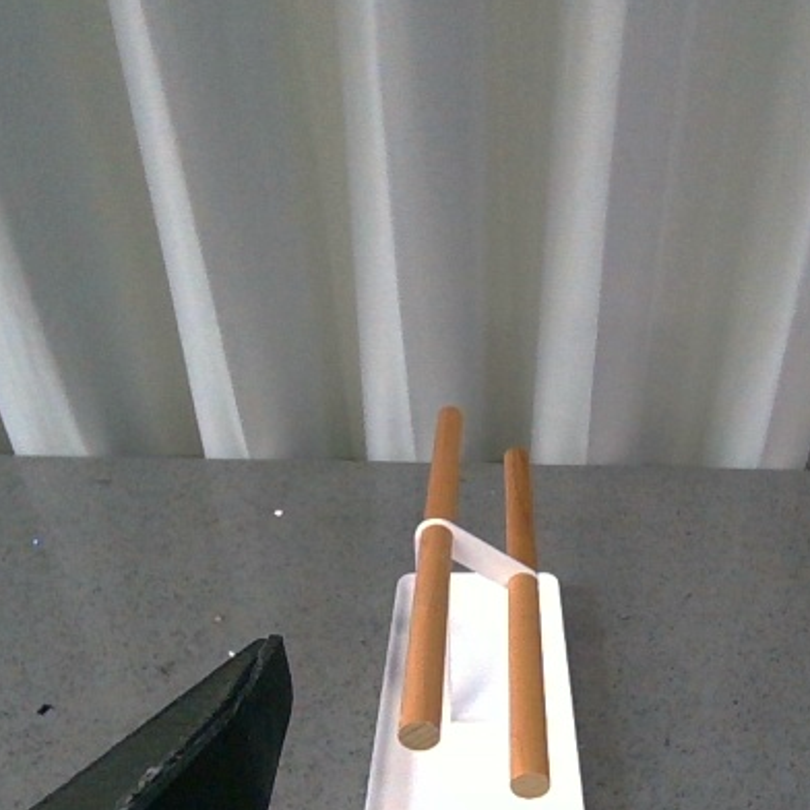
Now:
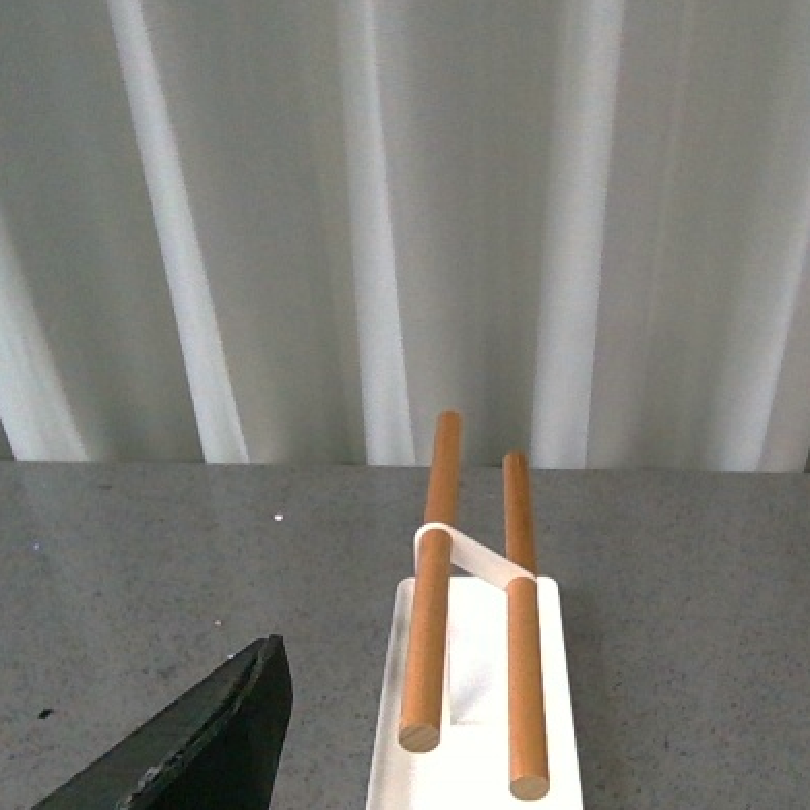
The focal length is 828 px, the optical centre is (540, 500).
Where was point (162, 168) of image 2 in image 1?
[161, 162]
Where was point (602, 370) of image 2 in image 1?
[603, 366]
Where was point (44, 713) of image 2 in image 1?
[43, 709]
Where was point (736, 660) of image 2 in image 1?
[737, 657]
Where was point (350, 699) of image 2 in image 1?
[350, 696]
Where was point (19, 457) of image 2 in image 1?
[18, 452]
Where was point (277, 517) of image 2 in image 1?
[277, 513]
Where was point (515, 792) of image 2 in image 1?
[516, 790]
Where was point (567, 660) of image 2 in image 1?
[568, 657]
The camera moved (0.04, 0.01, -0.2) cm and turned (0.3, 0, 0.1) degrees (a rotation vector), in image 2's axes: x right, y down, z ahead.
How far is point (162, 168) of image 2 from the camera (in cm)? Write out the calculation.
Match in image 1: (161, 162)
Lens distortion: small
Without the rotation = (161, 162) rotated by (-0.3, 0, -0.1) degrees = (161, 168)
Disparity in x = 161 − 162 = -1 px, too small to triangulate
Estimated depth ≈ 55.5 cm
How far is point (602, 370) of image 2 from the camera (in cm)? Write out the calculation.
Match in image 1: (603, 366)
Lens distortion: small
Without the rotation = (603, 366) rotated by (-0.3, 0, -0.1) degrees = (603, 370)
Disparity in x = 603 − 602 = 1 px, too small to triangulate
Estimated depth ≈ 66.8 cm
